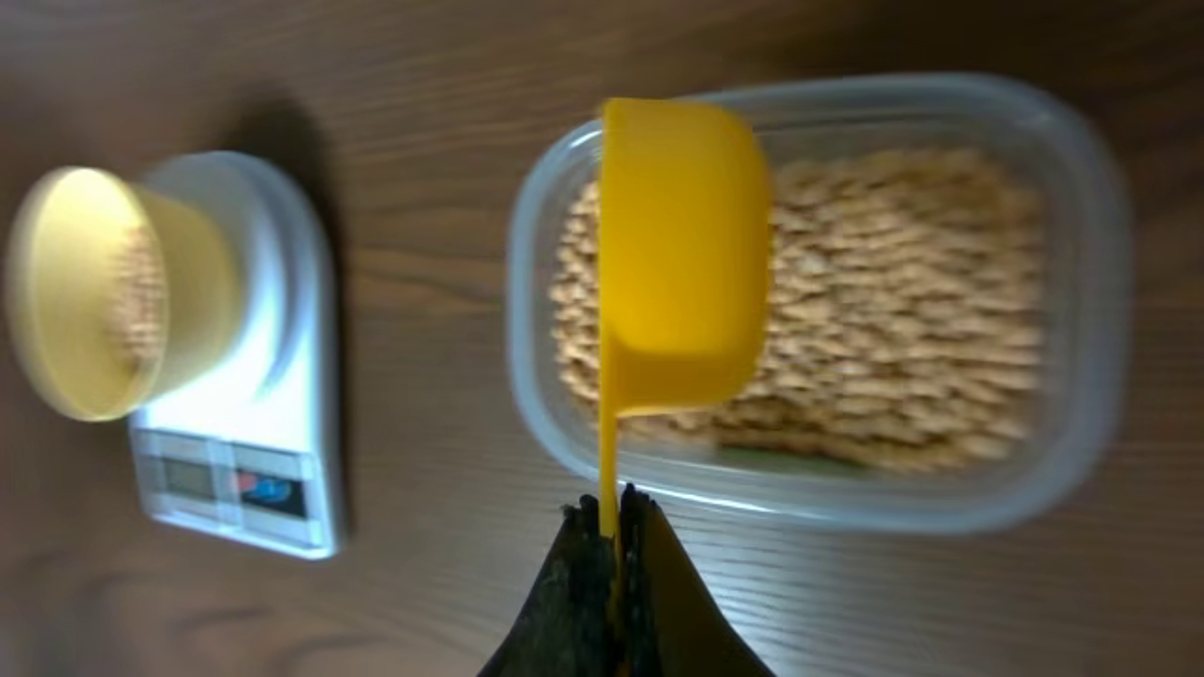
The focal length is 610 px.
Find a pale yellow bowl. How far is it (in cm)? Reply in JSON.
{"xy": [81, 209], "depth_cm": 30.2}
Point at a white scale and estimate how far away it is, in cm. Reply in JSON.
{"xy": [236, 435], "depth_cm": 34.2}
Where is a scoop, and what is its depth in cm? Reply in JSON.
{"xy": [683, 219], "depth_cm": 9.7}
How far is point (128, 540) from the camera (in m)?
0.432
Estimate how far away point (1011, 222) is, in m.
0.162
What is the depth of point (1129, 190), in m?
0.189
